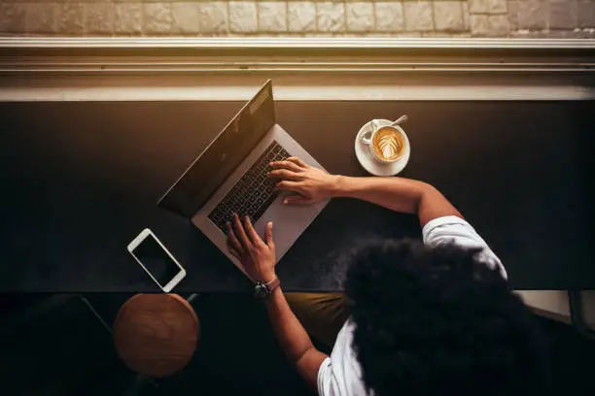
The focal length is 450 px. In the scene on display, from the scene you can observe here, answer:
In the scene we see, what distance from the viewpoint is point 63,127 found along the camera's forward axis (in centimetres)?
124

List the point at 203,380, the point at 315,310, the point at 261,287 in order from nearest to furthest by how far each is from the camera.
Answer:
1. the point at 261,287
2. the point at 315,310
3. the point at 203,380

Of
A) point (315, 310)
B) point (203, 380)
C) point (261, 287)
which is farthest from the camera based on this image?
point (203, 380)

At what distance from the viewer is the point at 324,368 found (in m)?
1.13

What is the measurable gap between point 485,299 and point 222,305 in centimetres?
119

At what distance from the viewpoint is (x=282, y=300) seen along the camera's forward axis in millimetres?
1214

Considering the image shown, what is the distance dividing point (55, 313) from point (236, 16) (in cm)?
125

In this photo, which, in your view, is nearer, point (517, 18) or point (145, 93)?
point (145, 93)

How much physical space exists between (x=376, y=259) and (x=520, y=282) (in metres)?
0.47

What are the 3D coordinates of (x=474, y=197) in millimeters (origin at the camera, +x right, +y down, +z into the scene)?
(494, -1, 1240)

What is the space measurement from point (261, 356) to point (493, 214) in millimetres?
1100

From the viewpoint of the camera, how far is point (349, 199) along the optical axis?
4.06 ft

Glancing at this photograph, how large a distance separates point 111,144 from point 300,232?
0.58m

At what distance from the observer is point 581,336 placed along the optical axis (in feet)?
6.04

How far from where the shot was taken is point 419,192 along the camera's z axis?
119 cm

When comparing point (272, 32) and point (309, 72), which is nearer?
point (309, 72)

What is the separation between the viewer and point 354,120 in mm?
1263

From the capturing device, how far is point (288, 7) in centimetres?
172

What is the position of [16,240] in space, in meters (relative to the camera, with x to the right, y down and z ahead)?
(-0.76, 0.11, 1.20)

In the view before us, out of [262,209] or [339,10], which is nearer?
[262,209]

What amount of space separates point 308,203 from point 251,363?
3.10 feet

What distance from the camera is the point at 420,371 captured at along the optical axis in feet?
2.92

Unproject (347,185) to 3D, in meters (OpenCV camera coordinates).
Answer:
(0.13, -0.03, 1.20)
